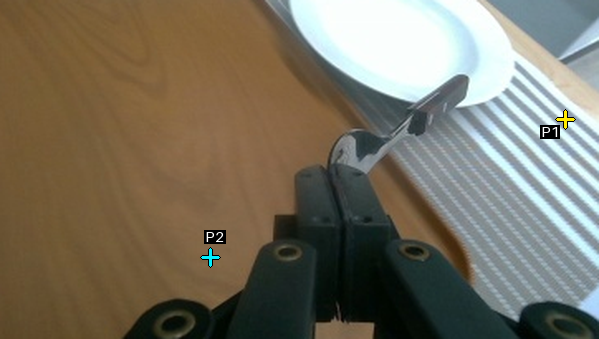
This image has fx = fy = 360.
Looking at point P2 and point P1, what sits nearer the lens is point P2.
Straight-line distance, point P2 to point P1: 353 millimetres.
